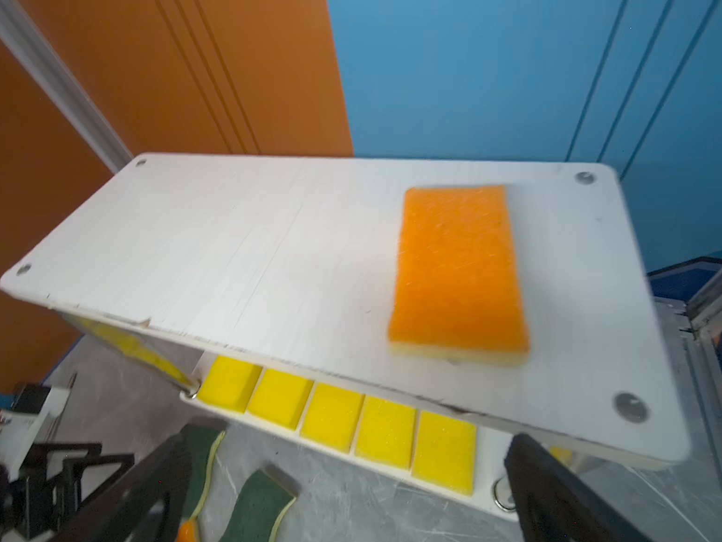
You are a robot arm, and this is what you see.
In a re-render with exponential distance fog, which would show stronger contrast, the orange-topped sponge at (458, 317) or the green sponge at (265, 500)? The orange-topped sponge
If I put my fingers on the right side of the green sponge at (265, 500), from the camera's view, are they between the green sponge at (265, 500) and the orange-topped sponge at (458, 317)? Yes
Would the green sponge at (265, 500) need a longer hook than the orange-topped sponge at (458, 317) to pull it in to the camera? Yes
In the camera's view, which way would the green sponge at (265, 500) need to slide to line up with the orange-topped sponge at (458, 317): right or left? Right
